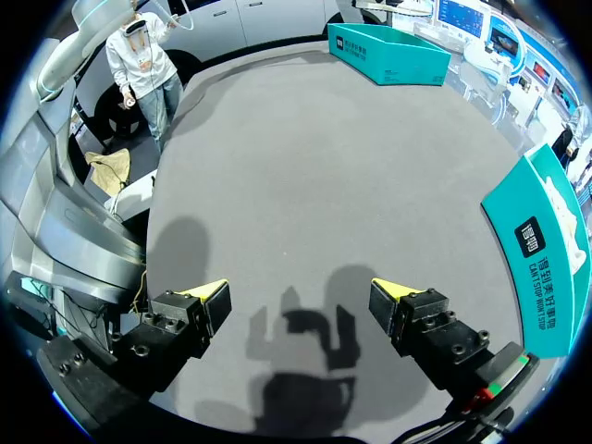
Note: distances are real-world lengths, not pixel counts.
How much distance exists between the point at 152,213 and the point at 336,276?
364 millimetres

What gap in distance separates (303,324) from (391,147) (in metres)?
0.323

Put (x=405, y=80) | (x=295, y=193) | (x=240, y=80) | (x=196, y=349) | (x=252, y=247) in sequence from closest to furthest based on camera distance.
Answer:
(x=196, y=349), (x=252, y=247), (x=295, y=193), (x=405, y=80), (x=240, y=80)

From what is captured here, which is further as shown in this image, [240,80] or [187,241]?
[240,80]

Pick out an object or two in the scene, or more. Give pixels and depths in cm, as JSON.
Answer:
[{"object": "table", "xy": [324, 166], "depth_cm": 31.3}]

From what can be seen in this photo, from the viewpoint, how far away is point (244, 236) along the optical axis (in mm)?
272

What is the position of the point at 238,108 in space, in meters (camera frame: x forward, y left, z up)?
(0.438, 0.160, 0.270)

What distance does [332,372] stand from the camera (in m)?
0.175

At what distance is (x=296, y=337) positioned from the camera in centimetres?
20.2

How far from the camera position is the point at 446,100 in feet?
1.306

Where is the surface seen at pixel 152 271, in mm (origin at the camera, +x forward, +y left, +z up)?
(258, 257, -102)

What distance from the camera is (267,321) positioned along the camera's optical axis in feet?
0.704

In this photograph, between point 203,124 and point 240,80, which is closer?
point 203,124

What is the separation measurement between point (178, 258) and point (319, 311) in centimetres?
22.8

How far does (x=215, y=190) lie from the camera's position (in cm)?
31.9

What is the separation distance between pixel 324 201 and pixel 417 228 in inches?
5.71

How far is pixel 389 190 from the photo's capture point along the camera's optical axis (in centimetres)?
28.0

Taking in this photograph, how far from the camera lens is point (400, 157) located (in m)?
0.307
